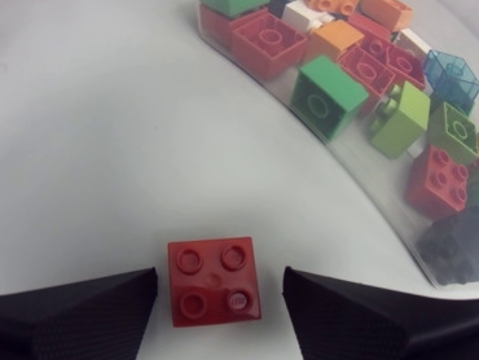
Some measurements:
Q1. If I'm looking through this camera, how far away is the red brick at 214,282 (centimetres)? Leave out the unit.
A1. 10

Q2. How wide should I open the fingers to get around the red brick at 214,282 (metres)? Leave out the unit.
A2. 0.03

